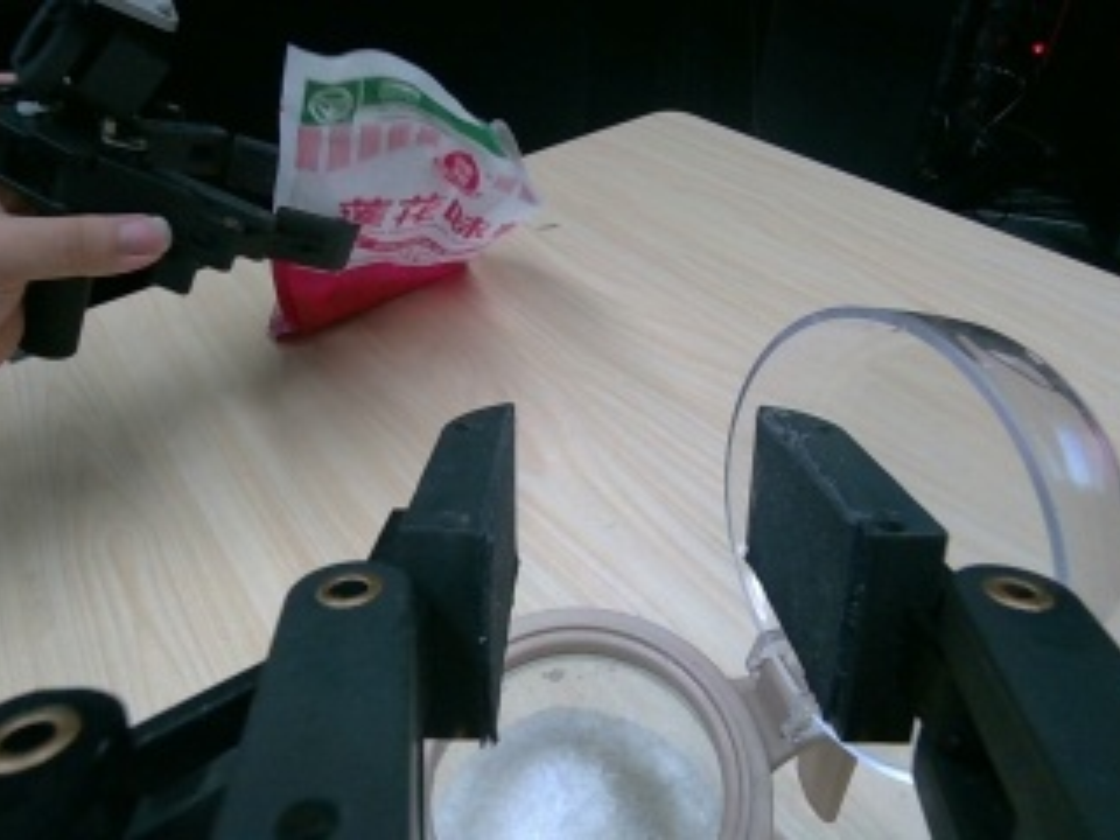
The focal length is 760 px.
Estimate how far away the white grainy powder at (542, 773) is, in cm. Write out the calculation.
Real span ≈ 5.7 cm
Edges: (456, 773), (698, 773)
Span in the image = 698 − 456 = 242 px
Depth = focal length × real span / span in the image = 760 × 5.7 / 242 = 17.9 cm
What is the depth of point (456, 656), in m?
0.075
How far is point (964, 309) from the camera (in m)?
0.428
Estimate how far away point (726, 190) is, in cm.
54.6
